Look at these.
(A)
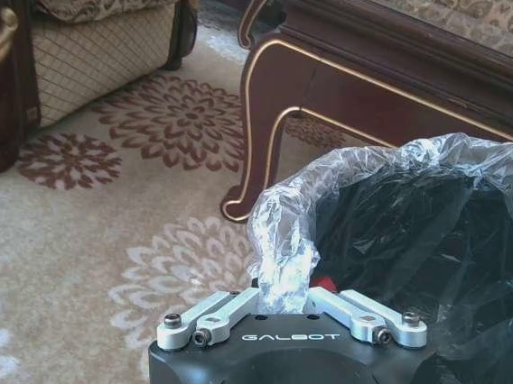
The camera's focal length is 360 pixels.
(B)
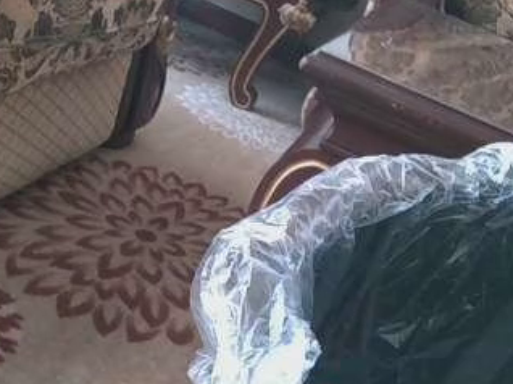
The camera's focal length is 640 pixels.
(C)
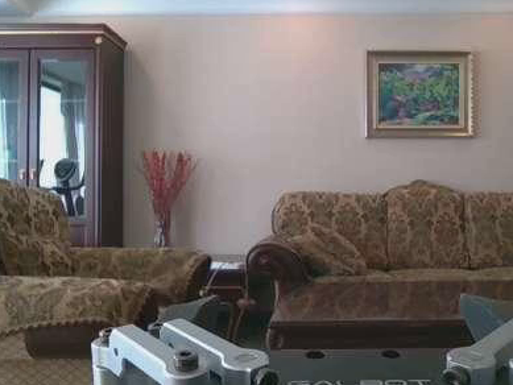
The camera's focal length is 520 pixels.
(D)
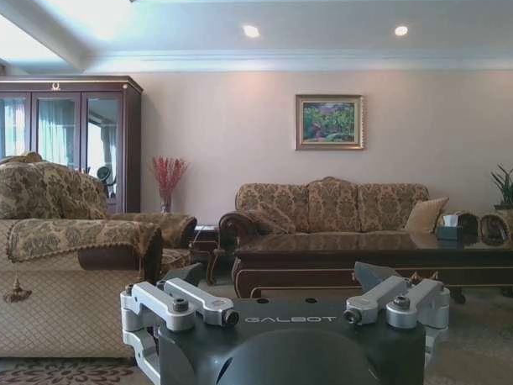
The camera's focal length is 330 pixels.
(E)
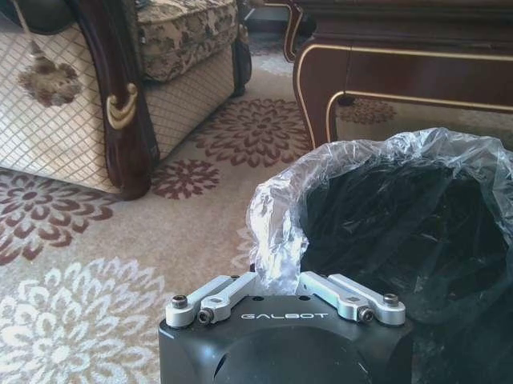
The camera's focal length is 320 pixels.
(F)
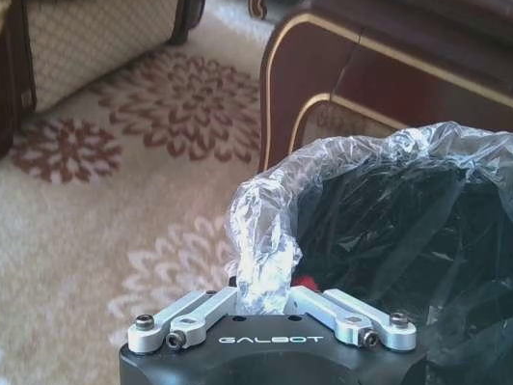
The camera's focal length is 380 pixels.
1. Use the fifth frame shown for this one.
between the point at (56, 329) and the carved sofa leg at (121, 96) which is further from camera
The carved sofa leg at (121, 96).
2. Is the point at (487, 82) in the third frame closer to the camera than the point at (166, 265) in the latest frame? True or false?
False.
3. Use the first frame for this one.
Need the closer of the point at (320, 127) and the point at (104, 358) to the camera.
The point at (104, 358).
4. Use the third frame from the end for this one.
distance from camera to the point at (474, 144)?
369.2 centimetres.
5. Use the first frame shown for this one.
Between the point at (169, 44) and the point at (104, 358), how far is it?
103.7 centimetres.
